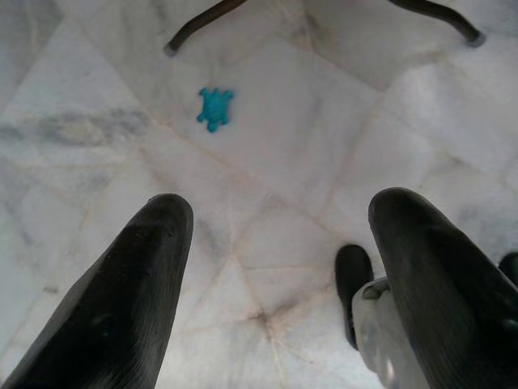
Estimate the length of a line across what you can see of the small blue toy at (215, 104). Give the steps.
Physical size ≈ 8.9 cm
Edge pixels: (212, 132), (217, 89)
Apparent size = sqrt((217 - 212)^2 + (132 - 89)^2) = 43 px
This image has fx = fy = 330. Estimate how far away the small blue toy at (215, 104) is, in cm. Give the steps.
Distance = focal length * physical size / apparent size = 330 * 8.9 / 43 = 68.3 cm
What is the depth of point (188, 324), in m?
0.657
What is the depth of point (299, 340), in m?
0.627
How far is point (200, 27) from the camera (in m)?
0.611
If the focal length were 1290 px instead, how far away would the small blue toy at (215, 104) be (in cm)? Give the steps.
Distance = focal length * physical size / apparent size = 1290 * 8.9 / 43 = 267.0 cm
